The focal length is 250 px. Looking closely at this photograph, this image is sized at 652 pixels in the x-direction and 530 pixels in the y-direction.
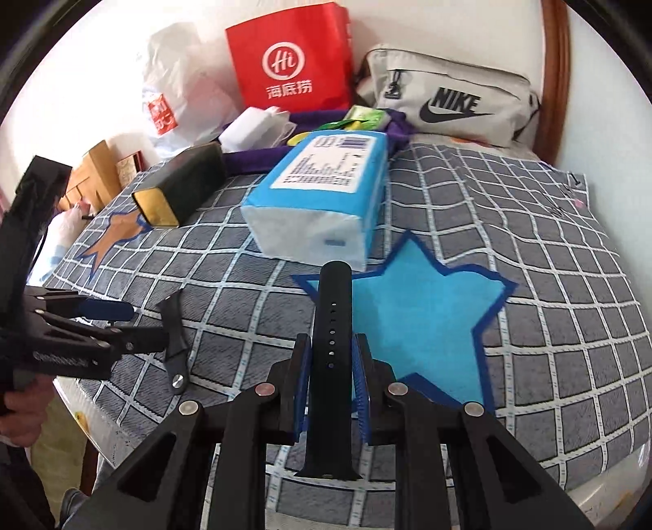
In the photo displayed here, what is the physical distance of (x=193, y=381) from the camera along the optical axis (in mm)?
141

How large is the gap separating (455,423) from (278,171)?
0.202 meters

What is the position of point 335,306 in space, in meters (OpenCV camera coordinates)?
(0.002, 0.016, 0.135)

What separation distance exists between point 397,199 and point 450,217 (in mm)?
58

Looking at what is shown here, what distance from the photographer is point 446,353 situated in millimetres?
132

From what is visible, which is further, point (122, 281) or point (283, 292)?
point (122, 281)

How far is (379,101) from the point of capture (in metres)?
0.382

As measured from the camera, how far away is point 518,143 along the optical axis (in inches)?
15.47

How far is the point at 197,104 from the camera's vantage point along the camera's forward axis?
37.0 cm

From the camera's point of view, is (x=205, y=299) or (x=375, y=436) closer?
(x=375, y=436)

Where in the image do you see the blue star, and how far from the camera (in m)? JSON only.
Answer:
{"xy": [424, 321], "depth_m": 0.149}

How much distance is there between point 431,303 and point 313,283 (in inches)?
3.30

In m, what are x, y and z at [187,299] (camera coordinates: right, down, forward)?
(-0.121, 0.018, 0.186)

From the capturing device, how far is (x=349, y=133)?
23.5 cm

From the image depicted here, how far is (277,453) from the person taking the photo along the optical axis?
0.107 m

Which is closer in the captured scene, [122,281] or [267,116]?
[122,281]

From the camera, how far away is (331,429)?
0.095 metres

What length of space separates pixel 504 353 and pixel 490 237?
0.102 metres

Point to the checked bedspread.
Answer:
[571,285]
